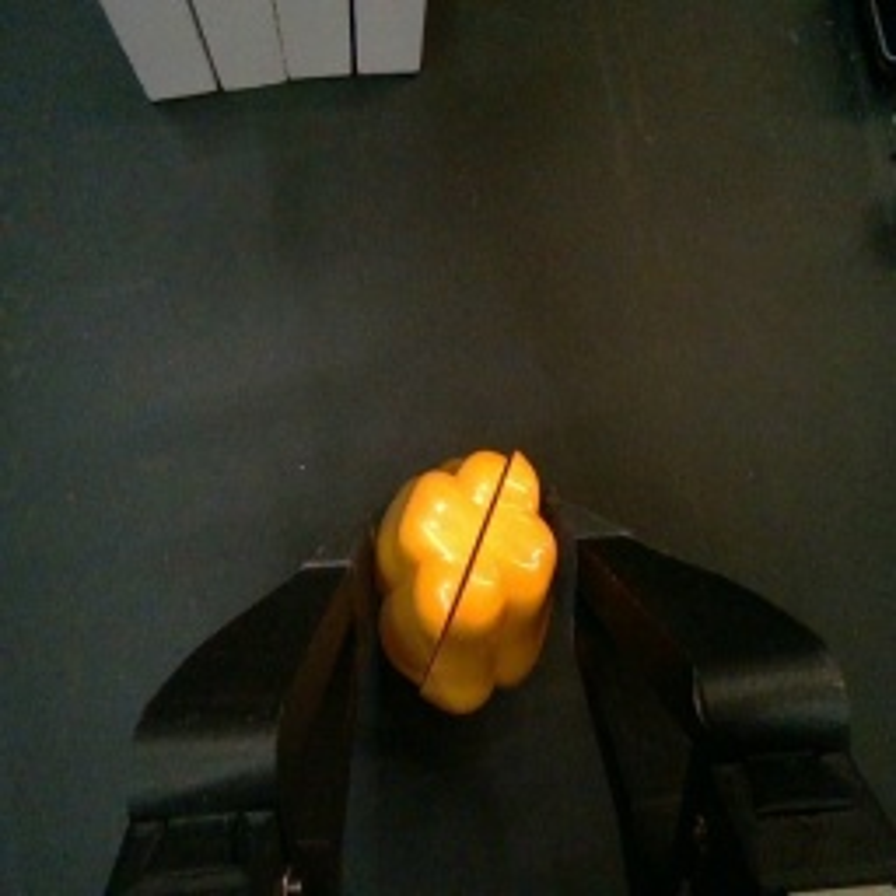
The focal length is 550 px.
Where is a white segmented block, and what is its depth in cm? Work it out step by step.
Position in the image: (159, 40)
Opposite edges: (132, 55), (197, 31)
Apparent size = √((197 - 132)² + (55 - 31)²) = 69 px
Actual size ≈ 2.1 cm
Depth = focal length × actual size / apparent size = 550 × 2.1 / 69 = 16.7 cm
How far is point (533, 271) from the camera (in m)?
0.187
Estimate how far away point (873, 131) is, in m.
0.206
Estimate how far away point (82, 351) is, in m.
0.169
